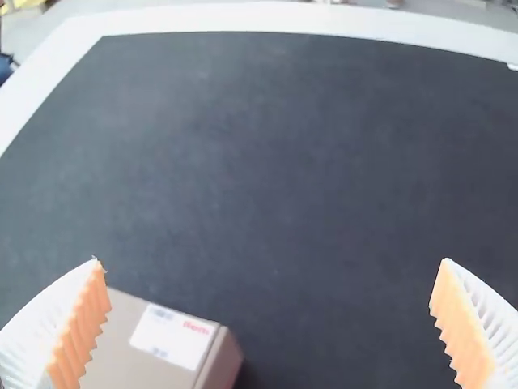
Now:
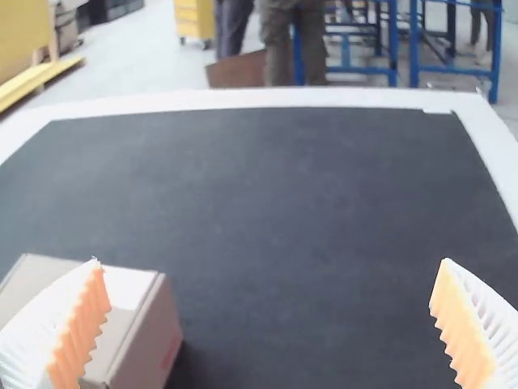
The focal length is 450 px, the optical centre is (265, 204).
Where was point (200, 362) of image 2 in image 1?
[257, 387]
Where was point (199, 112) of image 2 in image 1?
[267, 36]
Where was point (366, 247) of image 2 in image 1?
[434, 258]
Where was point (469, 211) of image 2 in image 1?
out of view
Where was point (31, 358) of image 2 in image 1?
on the gripper
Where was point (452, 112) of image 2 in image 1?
out of view
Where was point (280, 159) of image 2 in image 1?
[355, 117]
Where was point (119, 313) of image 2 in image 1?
[179, 371]
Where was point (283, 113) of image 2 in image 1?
[359, 47]
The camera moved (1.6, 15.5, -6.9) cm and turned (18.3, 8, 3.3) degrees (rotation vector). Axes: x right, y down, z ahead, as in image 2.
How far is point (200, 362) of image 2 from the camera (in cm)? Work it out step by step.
Match in image 1: (257, 387)
Lens distortion: too large to triangulate
Estimated depth ≈ 40.3 cm
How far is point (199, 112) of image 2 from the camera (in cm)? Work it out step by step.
Match in image 1: (267, 36)
Lens distortion: too large to triangulate
Estimated depth ≈ 98.8 cm
